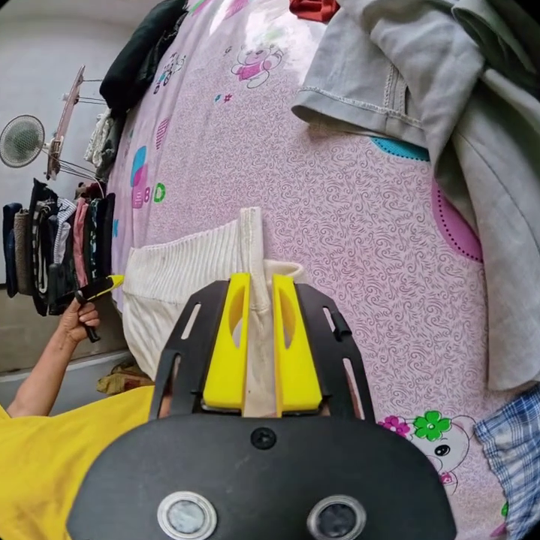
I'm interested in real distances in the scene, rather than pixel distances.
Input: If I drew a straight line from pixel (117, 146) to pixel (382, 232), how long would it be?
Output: 117.2cm
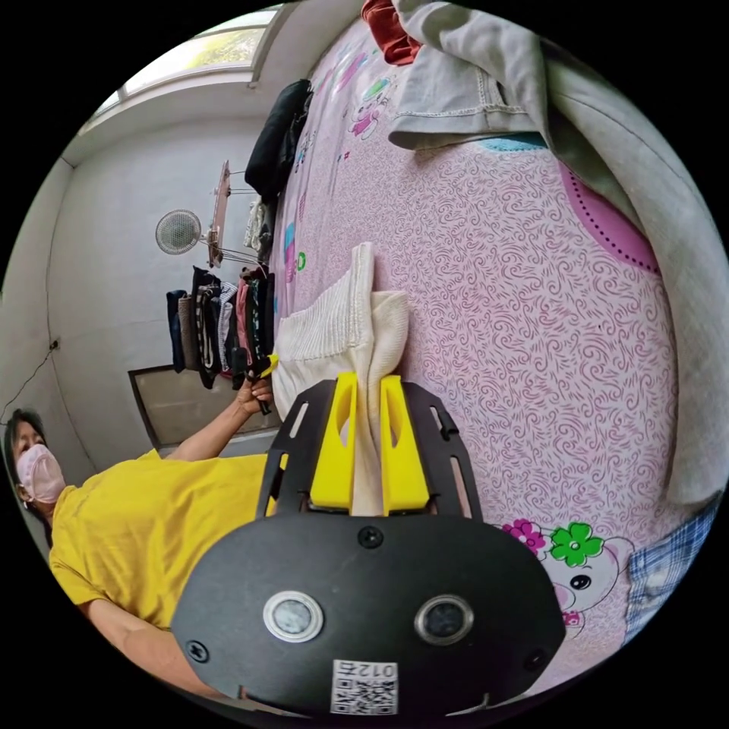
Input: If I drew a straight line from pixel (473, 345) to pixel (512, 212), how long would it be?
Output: 8.2cm
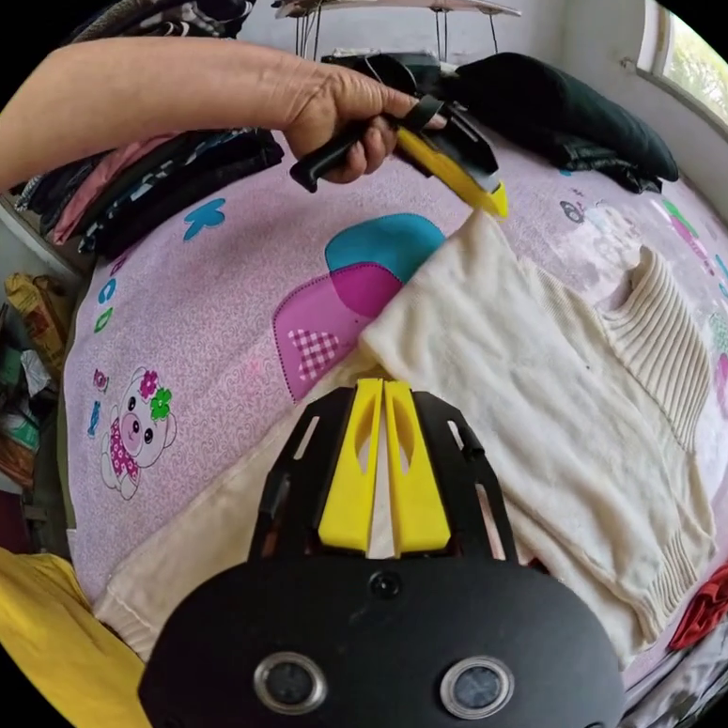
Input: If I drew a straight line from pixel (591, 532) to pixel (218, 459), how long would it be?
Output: 30.6cm
